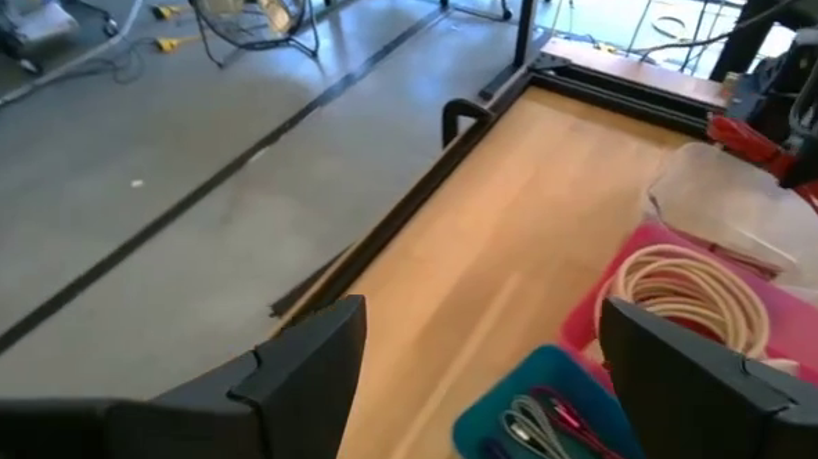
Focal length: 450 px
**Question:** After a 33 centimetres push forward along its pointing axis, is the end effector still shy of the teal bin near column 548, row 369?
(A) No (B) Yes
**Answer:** A

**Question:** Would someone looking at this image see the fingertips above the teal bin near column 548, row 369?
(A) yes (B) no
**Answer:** A

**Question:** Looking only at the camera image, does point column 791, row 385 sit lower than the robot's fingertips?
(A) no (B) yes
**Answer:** B

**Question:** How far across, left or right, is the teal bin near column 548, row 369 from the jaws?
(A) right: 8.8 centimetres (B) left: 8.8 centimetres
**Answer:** A

